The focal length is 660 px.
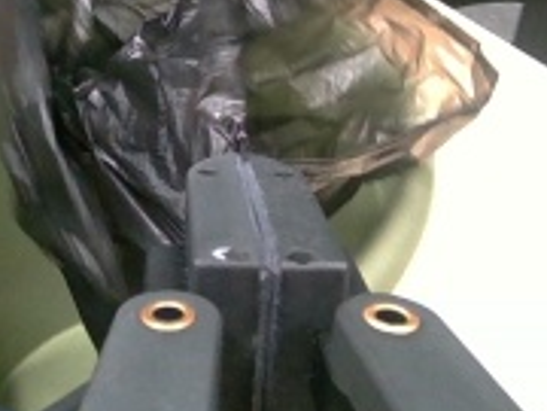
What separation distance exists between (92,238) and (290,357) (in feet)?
0.216

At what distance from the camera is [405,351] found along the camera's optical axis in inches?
2.69

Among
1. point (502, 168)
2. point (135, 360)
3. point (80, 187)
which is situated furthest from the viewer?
point (502, 168)

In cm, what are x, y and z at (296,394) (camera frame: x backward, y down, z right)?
(-8.5, 2.3, 0.2)

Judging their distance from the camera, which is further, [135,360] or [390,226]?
[390,226]

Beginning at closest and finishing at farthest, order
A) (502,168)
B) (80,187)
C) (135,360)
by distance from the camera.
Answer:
(135,360) → (80,187) → (502,168)

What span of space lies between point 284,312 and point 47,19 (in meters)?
0.111

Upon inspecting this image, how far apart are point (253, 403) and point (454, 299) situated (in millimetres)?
329

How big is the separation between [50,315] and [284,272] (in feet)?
0.994

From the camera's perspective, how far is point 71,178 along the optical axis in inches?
5.48

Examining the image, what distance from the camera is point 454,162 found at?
0.485 metres

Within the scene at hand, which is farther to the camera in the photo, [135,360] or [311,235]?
[311,235]

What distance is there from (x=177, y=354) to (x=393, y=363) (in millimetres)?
21

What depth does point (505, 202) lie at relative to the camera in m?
0.457

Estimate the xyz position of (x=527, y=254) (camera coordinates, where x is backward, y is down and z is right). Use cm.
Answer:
(-42.5, 2.8, 14.9)

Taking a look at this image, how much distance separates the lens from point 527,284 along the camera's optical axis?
0.406m

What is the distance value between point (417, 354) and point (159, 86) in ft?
0.304

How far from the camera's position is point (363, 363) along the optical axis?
0.068m

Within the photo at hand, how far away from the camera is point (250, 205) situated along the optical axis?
9.3cm

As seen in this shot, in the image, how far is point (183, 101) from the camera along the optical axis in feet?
0.459

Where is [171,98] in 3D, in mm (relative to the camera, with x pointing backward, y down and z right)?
(-140, -23, -22)

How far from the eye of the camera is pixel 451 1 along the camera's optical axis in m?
1.719
